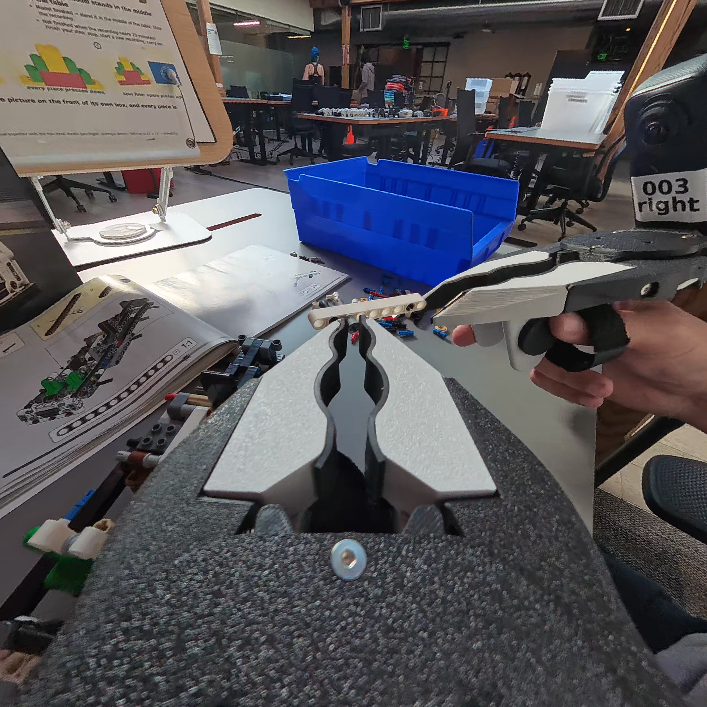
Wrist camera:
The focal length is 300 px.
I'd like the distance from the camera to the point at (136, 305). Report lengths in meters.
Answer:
around 0.282m
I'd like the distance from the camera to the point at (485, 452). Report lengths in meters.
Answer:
around 0.073m
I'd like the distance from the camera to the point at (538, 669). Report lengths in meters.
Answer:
around 0.039m
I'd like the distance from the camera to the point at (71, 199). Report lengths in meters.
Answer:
around 2.956m
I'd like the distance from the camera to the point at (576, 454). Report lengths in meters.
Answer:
around 0.214m
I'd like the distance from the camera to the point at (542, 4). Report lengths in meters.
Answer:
around 4.938m
